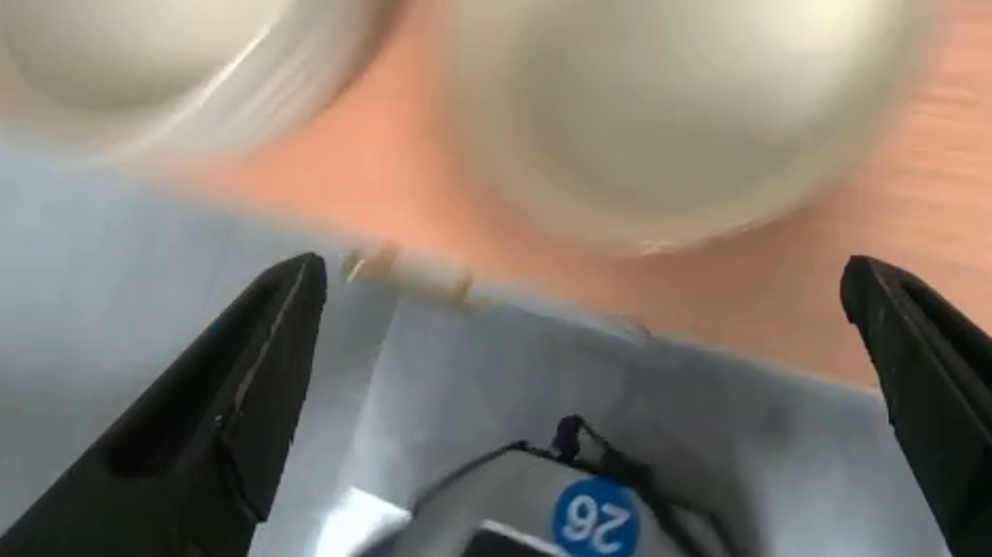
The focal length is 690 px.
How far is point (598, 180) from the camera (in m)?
0.22
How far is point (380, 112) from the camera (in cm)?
25.4
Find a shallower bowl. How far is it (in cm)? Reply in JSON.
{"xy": [678, 58], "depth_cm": 22.1}
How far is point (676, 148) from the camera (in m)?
0.22
